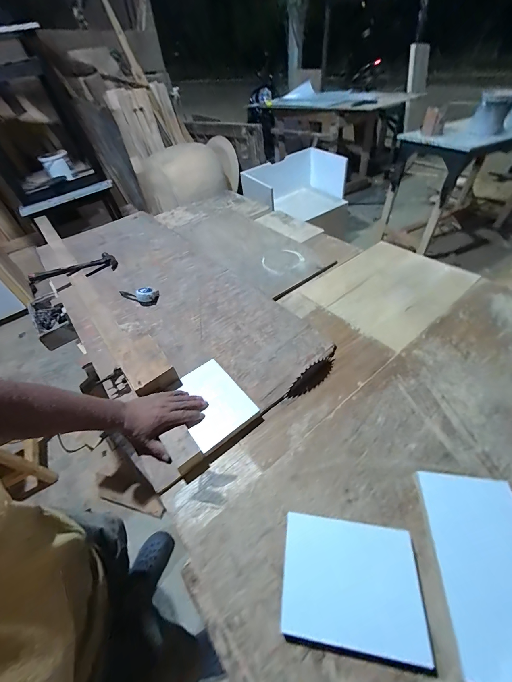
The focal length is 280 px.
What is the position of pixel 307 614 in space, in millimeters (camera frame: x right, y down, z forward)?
(67, 357, 377)

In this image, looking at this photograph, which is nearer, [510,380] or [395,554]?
[395,554]

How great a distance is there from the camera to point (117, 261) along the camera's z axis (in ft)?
3.548

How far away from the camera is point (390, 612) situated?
36.4cm

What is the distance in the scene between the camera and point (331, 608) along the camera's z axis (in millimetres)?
378

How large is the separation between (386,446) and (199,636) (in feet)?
3.261

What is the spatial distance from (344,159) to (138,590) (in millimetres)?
2780

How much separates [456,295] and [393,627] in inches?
30.22

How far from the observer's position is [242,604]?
0.398 meters

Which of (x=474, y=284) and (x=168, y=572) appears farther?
(x=168, y=572)

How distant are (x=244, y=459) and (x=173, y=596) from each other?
932 millimetres

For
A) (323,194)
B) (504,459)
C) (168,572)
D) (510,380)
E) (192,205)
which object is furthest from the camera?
(323,194)

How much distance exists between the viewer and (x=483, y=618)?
0.357 m

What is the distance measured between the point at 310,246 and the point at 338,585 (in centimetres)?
95.1

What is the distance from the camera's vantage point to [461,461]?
496 mm

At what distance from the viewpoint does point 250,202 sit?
1.394 meters

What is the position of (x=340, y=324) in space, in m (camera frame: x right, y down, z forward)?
(0.228, -0.046, 0.751)

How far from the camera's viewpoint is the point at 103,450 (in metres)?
1.515

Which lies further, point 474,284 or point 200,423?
point 474,284

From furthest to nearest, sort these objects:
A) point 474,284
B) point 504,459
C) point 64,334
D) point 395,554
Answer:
point 64,334, point 474,284, point 504,459, point 395,554

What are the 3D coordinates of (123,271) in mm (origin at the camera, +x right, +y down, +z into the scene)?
(-488, -261, 1027)

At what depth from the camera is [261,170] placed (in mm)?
2283

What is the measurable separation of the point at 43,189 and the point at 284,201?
6.103 feet
